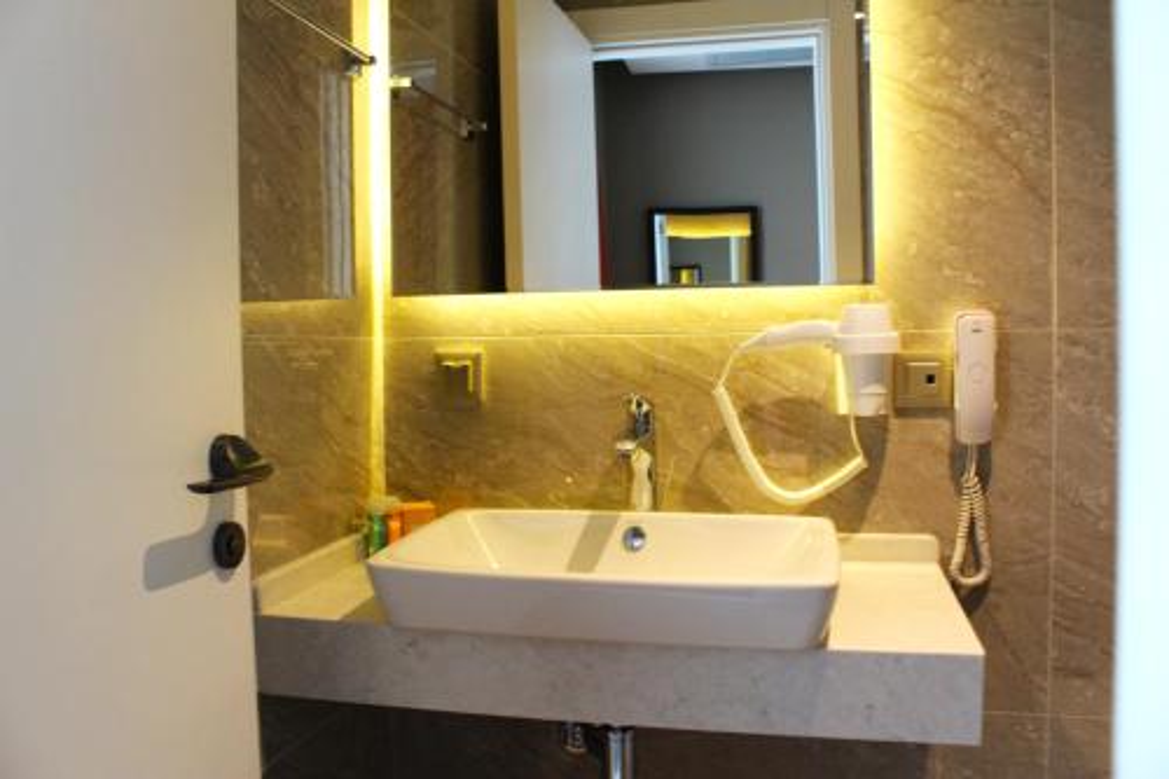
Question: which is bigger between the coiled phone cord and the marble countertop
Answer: the marble countertop

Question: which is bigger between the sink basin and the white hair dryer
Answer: the sink basin

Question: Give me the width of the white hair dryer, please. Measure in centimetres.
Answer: 21 centimeters

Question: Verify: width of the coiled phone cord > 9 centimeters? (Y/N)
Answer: N

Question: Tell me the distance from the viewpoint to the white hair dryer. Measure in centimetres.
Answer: 173 centimeters

